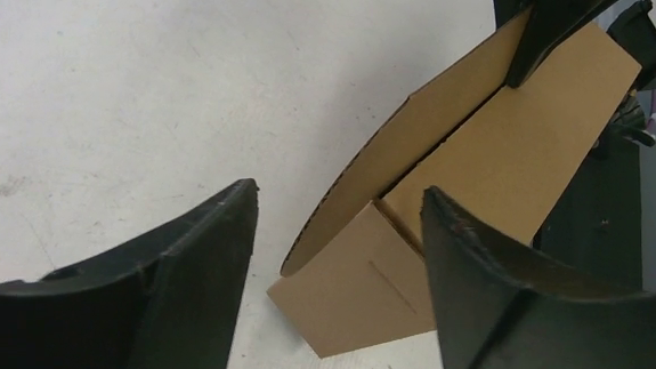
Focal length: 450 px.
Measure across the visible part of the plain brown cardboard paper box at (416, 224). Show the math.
Real size: about 29.1 cm
Edge pixels: (308, 342), (599, 29)
Apparent size = sqrt((599 - 308)^2 + (342 - 29)^2) = 427 px
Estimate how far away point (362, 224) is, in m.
0.183
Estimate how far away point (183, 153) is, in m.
0.380
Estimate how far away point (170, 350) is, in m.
0.081
